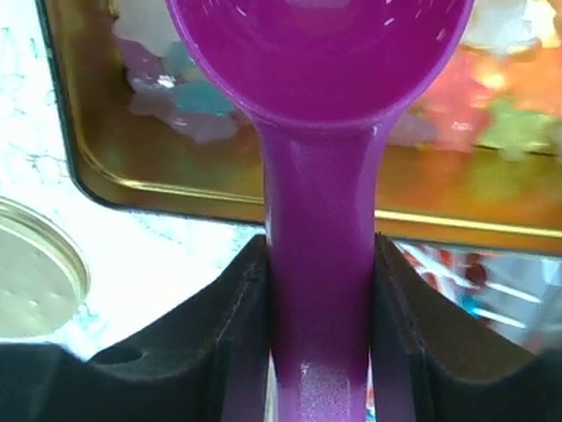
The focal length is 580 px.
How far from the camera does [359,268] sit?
0.381 ft

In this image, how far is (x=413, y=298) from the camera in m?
0.099

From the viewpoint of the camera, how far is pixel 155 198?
6.78 inches

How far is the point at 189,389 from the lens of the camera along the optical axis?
0.053 meters

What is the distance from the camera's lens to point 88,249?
0.256 metres

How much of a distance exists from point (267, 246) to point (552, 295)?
0.174m

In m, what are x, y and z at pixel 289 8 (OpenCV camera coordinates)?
(0.002, -0.041, 0.113)

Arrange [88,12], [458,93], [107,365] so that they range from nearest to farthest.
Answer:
[107,365] < [88,12] < [458,93]

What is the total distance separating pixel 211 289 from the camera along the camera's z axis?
0.106 metres

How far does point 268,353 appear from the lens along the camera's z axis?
4.61 inches

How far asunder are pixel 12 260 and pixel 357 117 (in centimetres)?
19.4

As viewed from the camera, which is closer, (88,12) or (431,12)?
(431,12)

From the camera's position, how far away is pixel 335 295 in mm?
117

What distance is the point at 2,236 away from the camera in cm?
23.7

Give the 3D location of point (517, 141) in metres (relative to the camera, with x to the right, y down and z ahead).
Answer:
(0.078, -0.023, 0.183)

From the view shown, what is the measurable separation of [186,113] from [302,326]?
93 mm

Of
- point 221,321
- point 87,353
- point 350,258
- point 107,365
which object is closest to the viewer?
point 107,365

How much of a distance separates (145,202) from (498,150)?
114 mm

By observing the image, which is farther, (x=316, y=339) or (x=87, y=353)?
(x=87, y=353)

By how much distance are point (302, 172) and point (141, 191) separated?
7.9cm

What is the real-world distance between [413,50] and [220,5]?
37mm

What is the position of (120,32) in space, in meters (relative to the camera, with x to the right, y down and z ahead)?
(-0.049, -0.054, 0.176)
